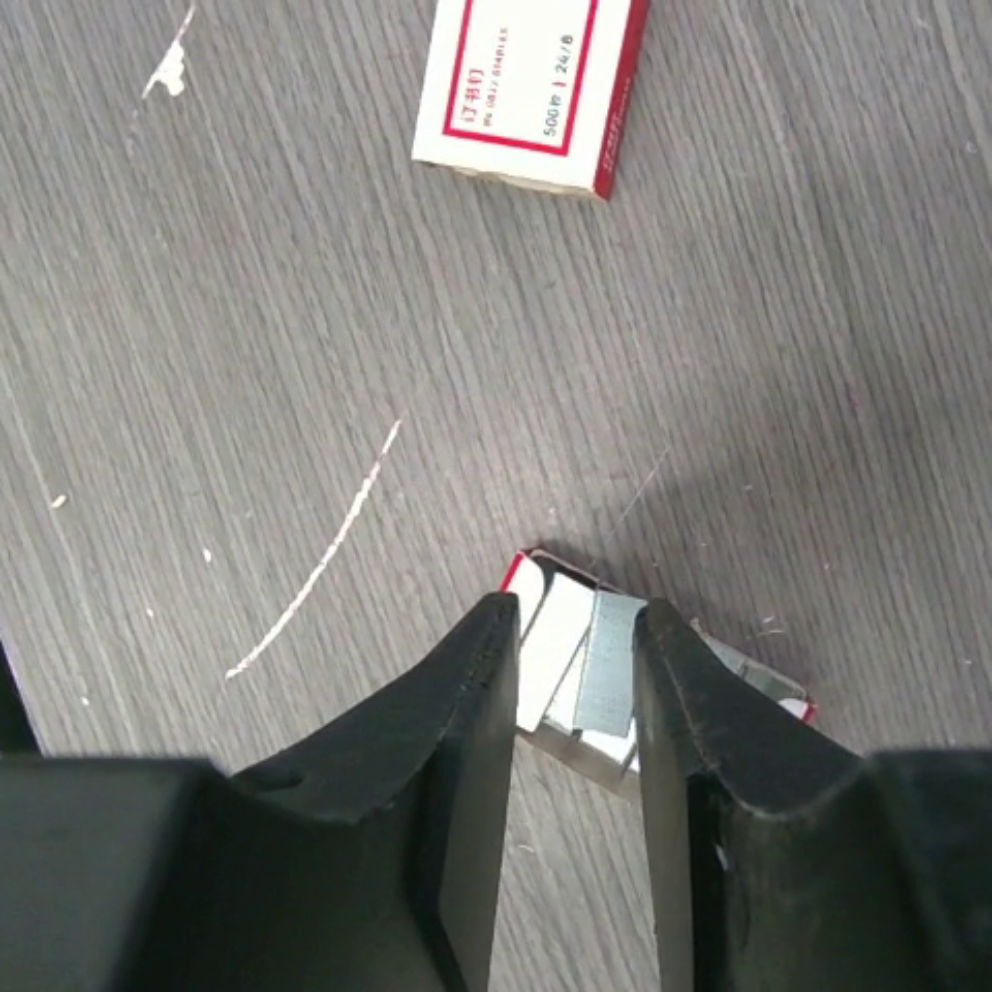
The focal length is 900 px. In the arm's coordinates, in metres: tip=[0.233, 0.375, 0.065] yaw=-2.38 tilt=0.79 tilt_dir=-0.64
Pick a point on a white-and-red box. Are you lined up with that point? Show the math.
White-and-red box: at (530, 73)
Spot straight below the gripper: (612, 566)
Offset right in the picture ≈ -0.016 m
Offset up in the picture ≈ 0.101 m
Picture right, in the arm's axes = (cos(yaw), sin(yaw)) = (cos(-2.38), sin(-2.38)) = (-0.724, -0.690)
Picture up, in the arm's axes = (-sin(yaw), cos(yaw)) = (0.690, -0.724)
Move = offset right × picture right + offset up × picture up = -0.016 × (-0.724, -0.690) + 0.101 × (0.690, -0.724) = (0.081, -0.062) m
Target = tip + move = (0.233, 0.375) + (0.081, -0.062) = (0.314, 0.313) m
Length of the move = √(0.081² + (-0.062)²) = 0.102 m
Lined up (within 0.02 m)? 0.102 ≥ 0.02, so no
